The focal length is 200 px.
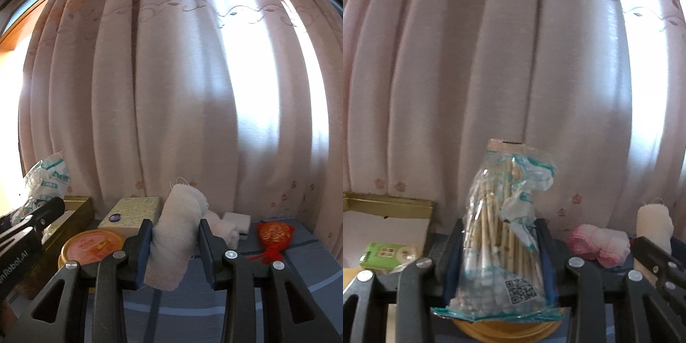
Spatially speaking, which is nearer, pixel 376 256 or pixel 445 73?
pixel 376 256

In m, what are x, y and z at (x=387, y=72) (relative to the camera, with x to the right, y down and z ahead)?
(-0.192, -0.153, 0.238)

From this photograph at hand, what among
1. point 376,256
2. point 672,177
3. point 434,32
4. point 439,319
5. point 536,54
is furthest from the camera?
point 672,177

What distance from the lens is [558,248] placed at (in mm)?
86

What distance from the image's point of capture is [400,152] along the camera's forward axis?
0.27m

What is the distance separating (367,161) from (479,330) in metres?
0.29

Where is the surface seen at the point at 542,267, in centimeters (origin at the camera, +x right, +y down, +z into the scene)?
(1.3, 4.2, 8.1)

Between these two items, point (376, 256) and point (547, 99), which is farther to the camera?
point (547, 99)

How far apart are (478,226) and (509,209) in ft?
0.06

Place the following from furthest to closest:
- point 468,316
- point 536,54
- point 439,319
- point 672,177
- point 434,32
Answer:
point 672,177 → point 536,54 → point 434,32 → point 439,319 → point 468,316

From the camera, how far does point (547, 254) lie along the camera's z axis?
8.2 cm

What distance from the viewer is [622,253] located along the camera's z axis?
25.7 centimetres

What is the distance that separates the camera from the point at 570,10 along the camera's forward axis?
24.8 cm

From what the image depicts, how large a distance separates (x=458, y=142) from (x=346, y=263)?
0.24 metres

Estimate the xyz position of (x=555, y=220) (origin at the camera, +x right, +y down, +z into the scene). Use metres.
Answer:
(0.074, 0.089, 0.352)

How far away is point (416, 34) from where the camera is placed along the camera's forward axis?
0.686 ft

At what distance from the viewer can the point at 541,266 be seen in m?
0.08

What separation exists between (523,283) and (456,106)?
262 millimetres

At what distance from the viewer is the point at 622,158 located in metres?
0.32

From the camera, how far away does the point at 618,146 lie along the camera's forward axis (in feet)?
1.02

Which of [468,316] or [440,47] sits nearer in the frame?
[468,316]

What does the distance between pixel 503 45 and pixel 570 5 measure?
0.14 metres

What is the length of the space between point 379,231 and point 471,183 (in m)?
0.17
